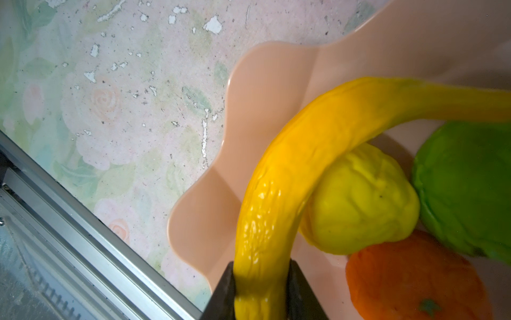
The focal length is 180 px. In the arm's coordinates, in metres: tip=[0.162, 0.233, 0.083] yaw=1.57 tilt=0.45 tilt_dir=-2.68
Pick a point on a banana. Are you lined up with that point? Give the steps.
Banana: pixel (290, 171)
Where the gripper would land: (257, 270)
Gap right in the picture ≈ 0.017 m
Gap up in the picture ≈ 0.050 m
Picture right, in the arm's axes = (cos(yaw), sin(yaw)) = (cos(1.57), sin(1.57)) = (0.001, 1.000)
Picture up, in the arm's axes = (-sin(yaw), cos(yaw)) = (-1.000, 0.001)
Move = gap right · picture right + gap up · picture up = 0.017 · (0.001, 1.000) + 0.050 · (-1.000, 0.001) = (-0.050, 0.017) m
New position = tip + move = (0.162, 0.233) + (-0.050, 0.017) = (0.112, 0.250) m
Length of the move = √((-0.050)² + 0.017²) = 0.053 m
Lined up (within 0.02 m)? 0.053 ≥ 0.02, so no
